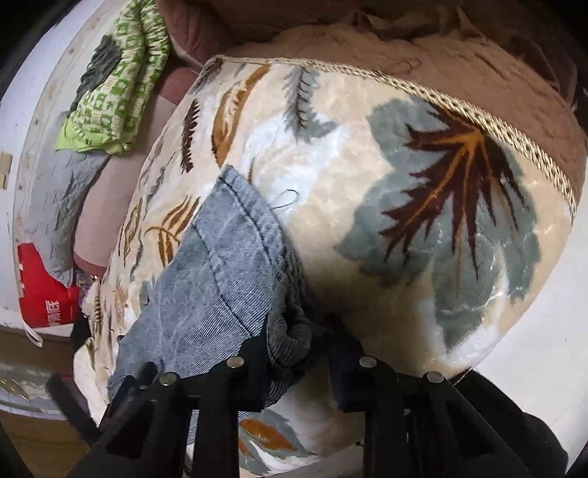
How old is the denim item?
Can't tell from the photo.
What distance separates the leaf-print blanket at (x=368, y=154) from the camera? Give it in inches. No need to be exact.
The camera is 5 inches from the leaf-print blanket at (x=368, y=154).
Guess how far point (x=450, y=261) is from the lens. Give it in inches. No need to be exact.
About 4 inches from the camera.
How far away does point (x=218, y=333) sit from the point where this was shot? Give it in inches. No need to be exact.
Its depth is about 6 inches.
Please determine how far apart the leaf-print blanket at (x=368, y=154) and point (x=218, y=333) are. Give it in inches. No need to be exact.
Estimated: 6 inches.
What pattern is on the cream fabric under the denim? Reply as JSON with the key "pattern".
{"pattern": "leaves"}
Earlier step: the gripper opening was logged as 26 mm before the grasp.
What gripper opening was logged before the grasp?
26 mm
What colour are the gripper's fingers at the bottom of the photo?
The gripper's fingers are black.
